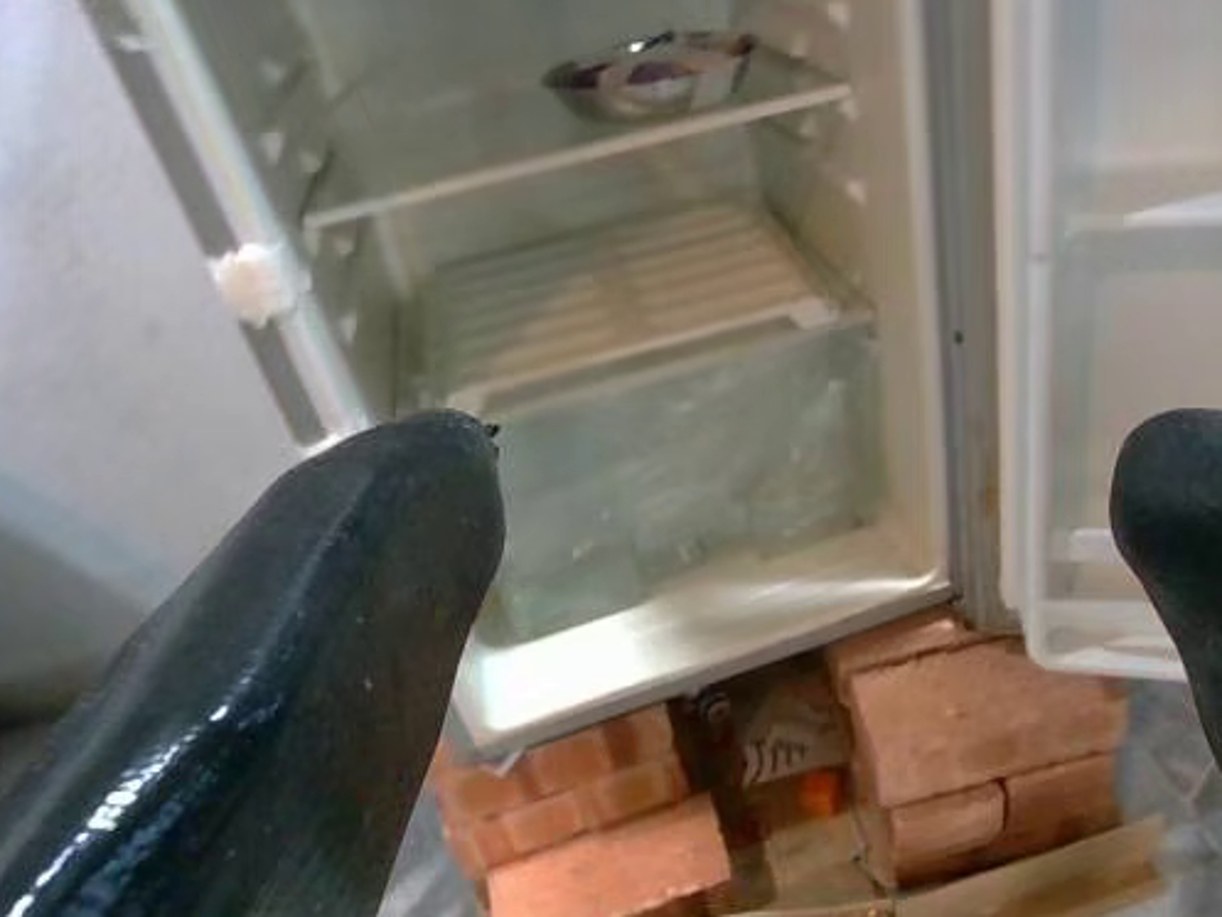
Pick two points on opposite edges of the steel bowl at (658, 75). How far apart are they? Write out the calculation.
Real size ≈ 13.3 cm
Edges: (562, 98), (749, 55)
Size in pixels = √((749 - 562)² + (98 - 55)²) = 192 px
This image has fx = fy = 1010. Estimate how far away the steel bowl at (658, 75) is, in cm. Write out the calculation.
Distance = focal length · real size / size in pixels = 1010 · 13.3 / 192 = 70.0 cm
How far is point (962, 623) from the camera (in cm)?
84.4
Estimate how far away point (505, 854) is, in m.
0.85
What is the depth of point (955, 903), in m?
0.81
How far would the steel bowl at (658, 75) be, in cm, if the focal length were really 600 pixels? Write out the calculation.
Distance = focal length · real size / size in pixels = 600 · 13.3 / 192 = 41.6 cm
